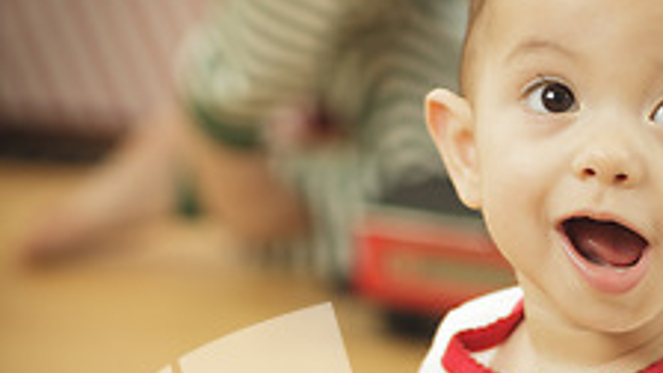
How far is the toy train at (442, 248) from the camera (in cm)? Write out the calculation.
Opposite edges: (357, 289), (481, 219)
Actual span ≈ 9.9 cm
Span in pixels = √((481 - 357)² + (289 - 219)²) = 142 px
Focal length ≈ 2960 px
Distance from the camera = focal length × actual span / span in pixels = 2960 × 9.9 / 142 = 206.4 cm
